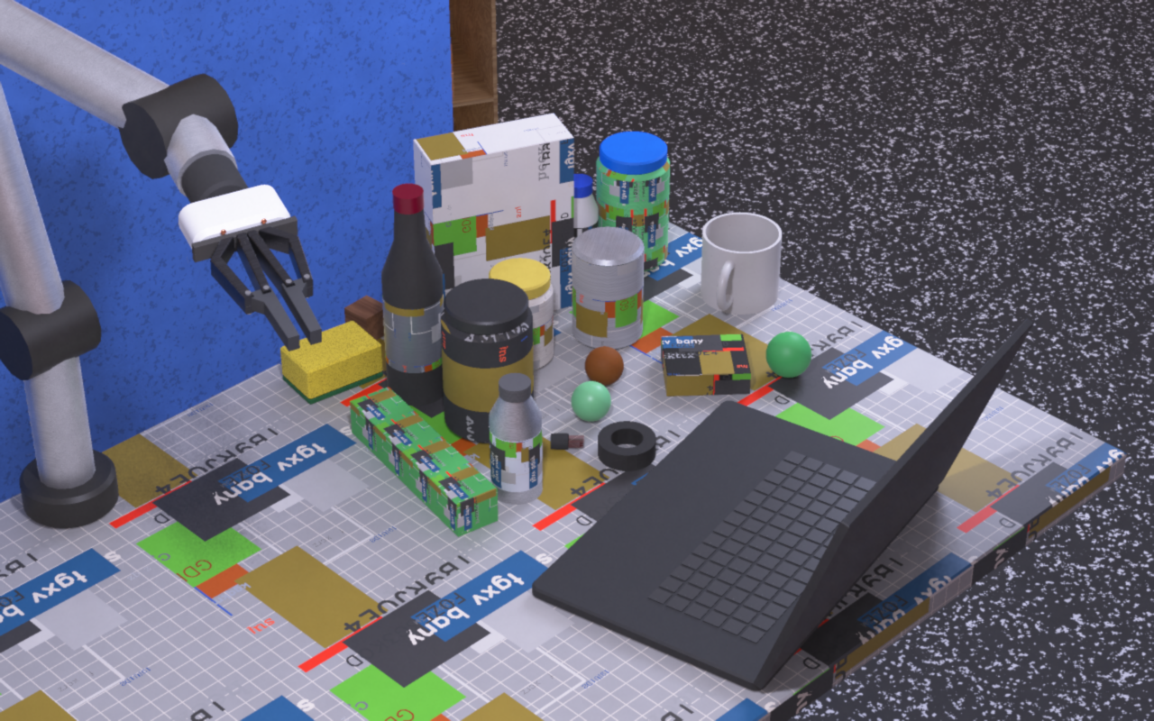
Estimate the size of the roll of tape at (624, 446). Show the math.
Real size ≈ 5.6 cm
Opposite edges: (598, 446), (655, 446)
Size in the image = 655 - 598 = 57 px
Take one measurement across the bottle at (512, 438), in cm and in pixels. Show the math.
Real size ≈ 4.8 cm
Opposite edges: (489, 439), (540, 438)
Size in the image = sqrt((540 - 489)^2 + (439 - 438)^2) = 51 px
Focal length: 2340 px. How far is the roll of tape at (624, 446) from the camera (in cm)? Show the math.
Distance from the camera = focal length * real size / size in the image = 2340 * 5.6 / 57 = 229.9 cm
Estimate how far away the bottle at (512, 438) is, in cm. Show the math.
Distance from the camera = focal length * real size / size in the image = 2340 * 4.8 / 51 = 220.2 cm
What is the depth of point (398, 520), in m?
2.19
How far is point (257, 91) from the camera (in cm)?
263.2
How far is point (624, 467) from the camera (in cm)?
225.1
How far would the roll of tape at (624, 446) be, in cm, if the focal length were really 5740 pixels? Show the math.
Distance from the camera = focal length * real size / size in the image = 5740 * 5.6 / 57 = 563.9 cm
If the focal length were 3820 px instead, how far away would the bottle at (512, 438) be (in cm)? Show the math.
Distance from the camera = focal length * real size / size in the image = 3820 * 4.8 / 51 = 359.5 cm
